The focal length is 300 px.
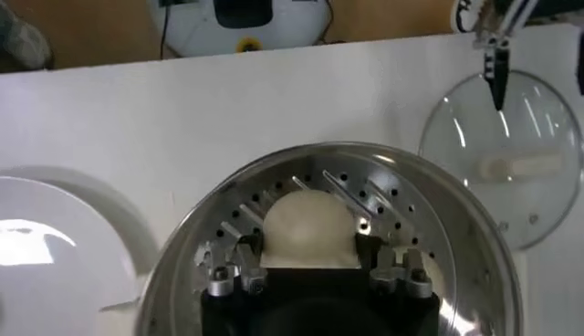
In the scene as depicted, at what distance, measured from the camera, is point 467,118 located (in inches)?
18.10

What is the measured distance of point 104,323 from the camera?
0.22 metres

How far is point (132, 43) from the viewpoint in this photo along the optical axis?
108.2cm

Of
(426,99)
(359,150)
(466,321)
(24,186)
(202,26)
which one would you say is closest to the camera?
(359,150)

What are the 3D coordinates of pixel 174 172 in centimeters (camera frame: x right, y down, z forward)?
(-16.4, 0.4, 40.5)

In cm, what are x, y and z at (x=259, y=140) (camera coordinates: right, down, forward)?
(-5.0, -4.1, 42.1)

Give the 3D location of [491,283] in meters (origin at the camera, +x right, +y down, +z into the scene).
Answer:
(0.172, 0.100, 0.261)

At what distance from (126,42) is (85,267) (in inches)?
38.22

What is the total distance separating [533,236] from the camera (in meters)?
0.48

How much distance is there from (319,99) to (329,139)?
6.0cm

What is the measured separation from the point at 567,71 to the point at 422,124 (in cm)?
26.8

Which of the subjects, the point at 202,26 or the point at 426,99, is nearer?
the point at 426,99

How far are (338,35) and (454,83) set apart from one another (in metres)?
0.77

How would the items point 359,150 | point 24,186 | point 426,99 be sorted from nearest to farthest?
point 359,150 < point 24,186 < point 426,99

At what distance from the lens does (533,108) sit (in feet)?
1.56

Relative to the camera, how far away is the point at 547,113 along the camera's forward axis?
1.570ft

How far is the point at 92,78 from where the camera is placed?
38.9 centimetres

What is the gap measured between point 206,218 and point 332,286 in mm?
152

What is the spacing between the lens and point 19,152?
0.38m

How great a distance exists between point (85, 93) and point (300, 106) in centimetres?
28.6

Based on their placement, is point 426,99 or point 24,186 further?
point 426,99

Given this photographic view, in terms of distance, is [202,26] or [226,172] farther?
[202,26]

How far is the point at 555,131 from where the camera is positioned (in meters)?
0.48
